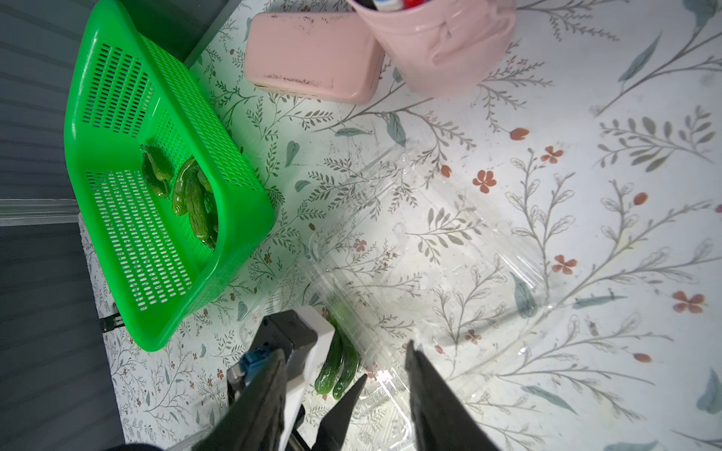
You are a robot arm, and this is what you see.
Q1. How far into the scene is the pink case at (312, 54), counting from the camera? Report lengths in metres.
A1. 0.248

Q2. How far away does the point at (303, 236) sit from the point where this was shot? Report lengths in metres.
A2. 0.305

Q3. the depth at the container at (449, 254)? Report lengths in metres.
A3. 0.226

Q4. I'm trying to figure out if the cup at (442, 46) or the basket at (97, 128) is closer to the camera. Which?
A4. cup

